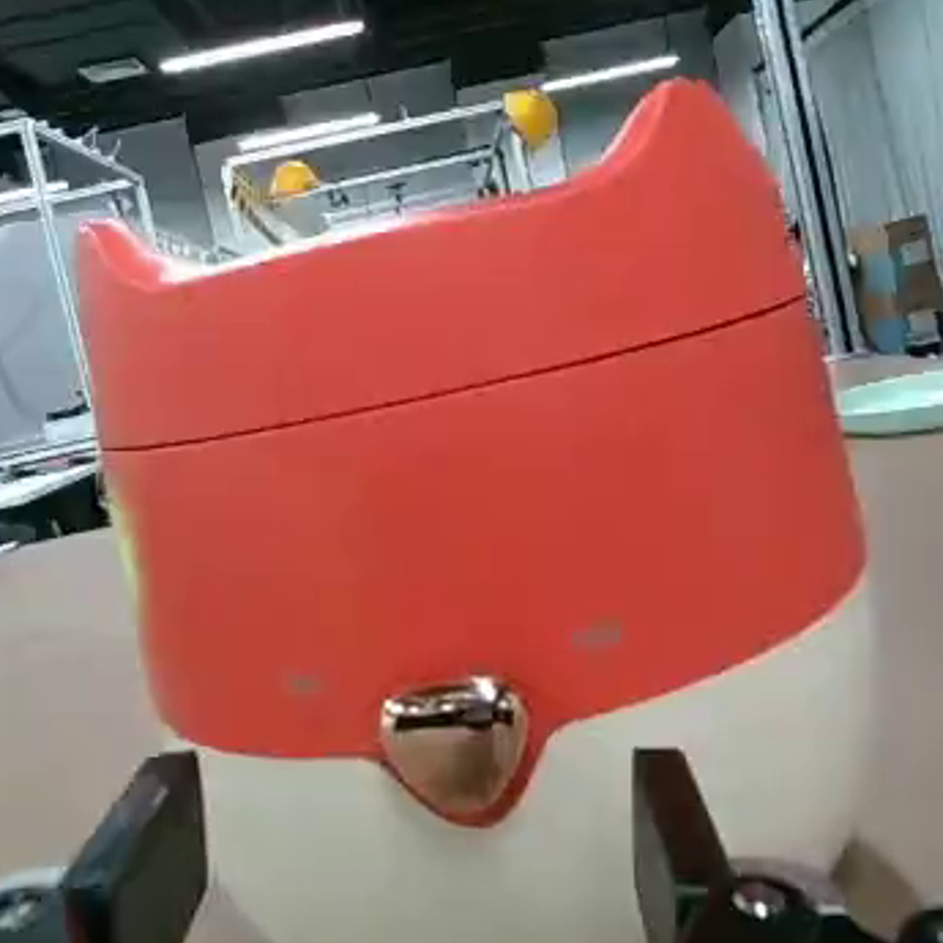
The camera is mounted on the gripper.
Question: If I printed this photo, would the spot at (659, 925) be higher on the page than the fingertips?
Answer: No.

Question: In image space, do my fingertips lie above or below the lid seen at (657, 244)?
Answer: Below.

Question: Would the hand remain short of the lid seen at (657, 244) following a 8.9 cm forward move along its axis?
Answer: No.

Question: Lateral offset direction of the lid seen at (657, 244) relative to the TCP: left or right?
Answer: Right.

